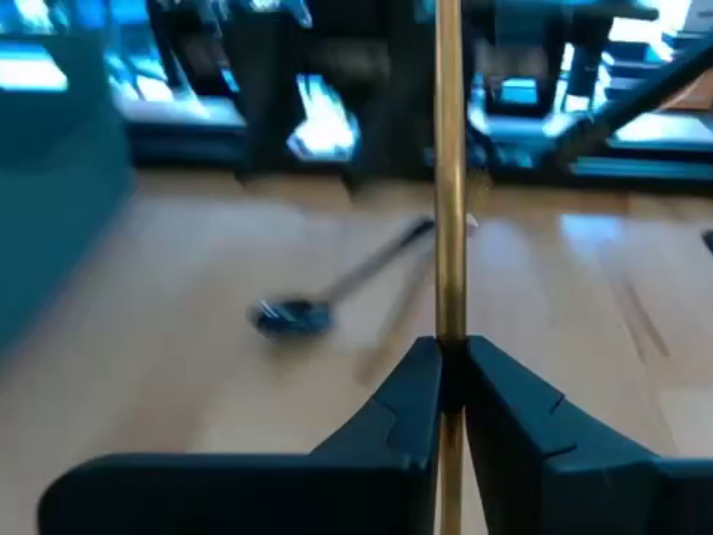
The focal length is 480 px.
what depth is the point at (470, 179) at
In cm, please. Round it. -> 40 centimetres.
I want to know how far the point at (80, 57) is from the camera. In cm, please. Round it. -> 37 centimetres.
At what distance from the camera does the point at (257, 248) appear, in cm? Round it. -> 35 centimetres.
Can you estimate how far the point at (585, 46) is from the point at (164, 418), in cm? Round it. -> 26 centimetres.
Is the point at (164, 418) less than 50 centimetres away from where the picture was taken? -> Yes.
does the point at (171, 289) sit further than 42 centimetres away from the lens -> No.
